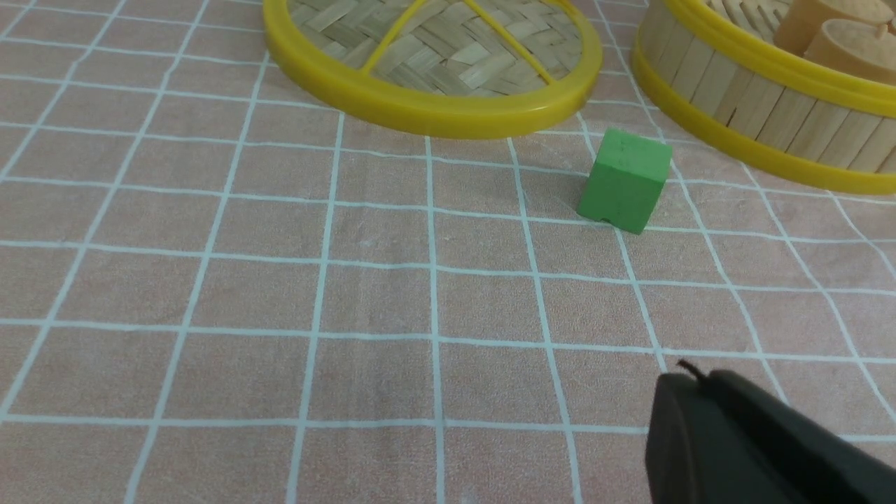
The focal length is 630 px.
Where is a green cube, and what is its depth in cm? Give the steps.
Location: (630, 172)
Endpoints: (611, 223), (642, 137)
Span in the image = sqrt((642 - 611)^2 + (223 - 137)^2) = 91 px
Actual span: about 4.6 cm
Depth = focal length * actual span / span in the image = 630 * 4.6 / 91 = 31.8 cm
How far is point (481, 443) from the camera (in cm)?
23.0
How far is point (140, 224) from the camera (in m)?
0.277
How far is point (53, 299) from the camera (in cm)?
24.4
